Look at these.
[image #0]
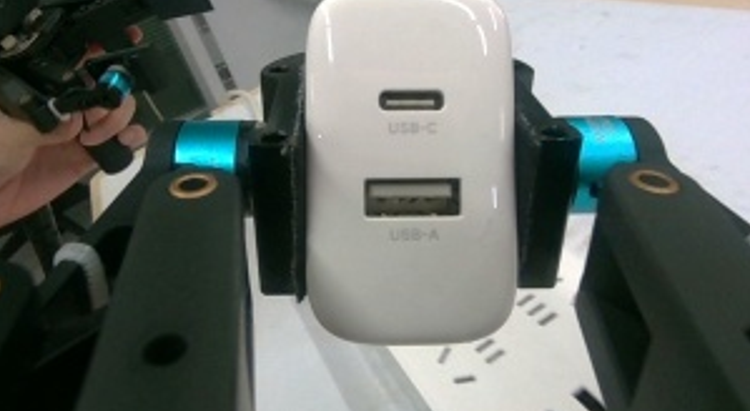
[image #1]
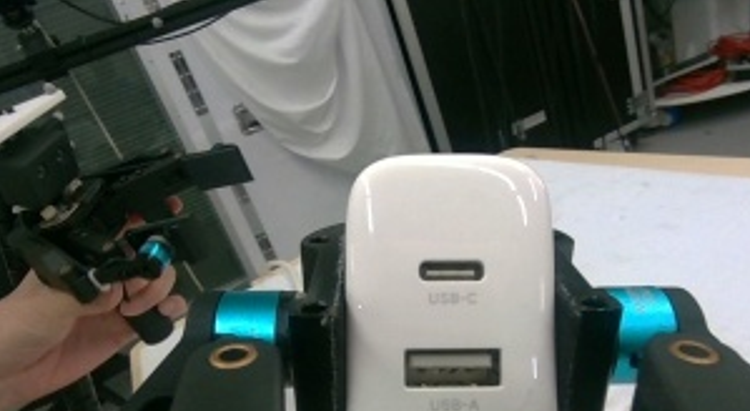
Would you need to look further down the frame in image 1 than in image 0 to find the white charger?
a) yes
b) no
a

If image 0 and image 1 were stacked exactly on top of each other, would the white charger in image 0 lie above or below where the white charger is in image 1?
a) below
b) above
b

